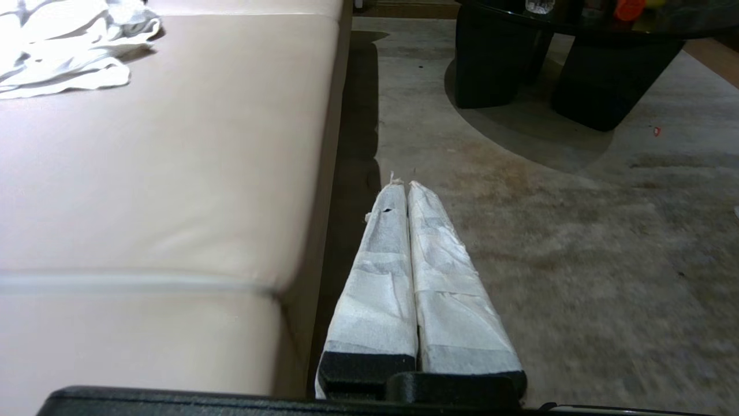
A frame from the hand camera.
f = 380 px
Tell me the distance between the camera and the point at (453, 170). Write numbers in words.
one thousand one hundred sixty-one millimetres
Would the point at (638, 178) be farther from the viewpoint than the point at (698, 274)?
yes
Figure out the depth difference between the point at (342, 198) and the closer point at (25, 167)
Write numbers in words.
five hundred eighty-four millimetres
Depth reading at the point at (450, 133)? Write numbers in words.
one thousand two hundred ninety-one millimetres
